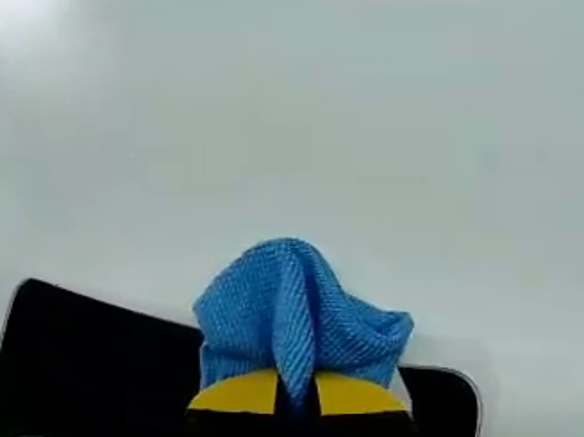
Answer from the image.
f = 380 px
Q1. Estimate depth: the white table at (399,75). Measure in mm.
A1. 198 millimetres

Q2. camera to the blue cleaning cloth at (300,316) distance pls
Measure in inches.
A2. 4.3 inches

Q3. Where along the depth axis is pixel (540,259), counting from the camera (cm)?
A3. 14.2 centimetres

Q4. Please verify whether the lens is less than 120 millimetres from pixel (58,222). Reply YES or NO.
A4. NO

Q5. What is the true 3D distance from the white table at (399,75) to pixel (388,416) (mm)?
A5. 178 millimetres

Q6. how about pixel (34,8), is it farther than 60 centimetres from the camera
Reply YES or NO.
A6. NO

